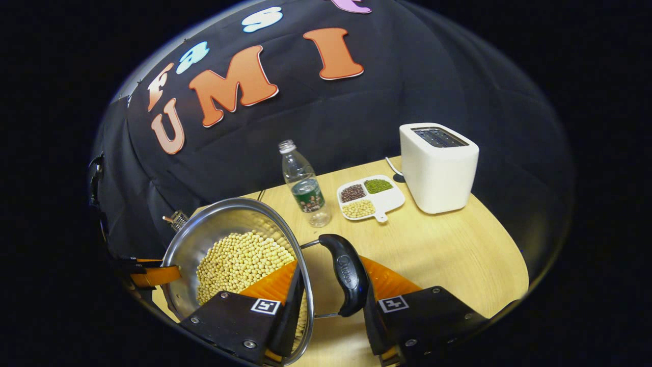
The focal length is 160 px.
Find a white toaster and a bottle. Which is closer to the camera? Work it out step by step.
White toaster: at (438, 151), depth: about 20.6 cm
Bottle: at (299, 176), depth: about 28.7 cm
Depths: 20.6 < 28.7
Closer: white toaster
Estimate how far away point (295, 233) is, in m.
0.366
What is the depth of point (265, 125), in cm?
52.5
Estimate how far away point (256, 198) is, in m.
0.582
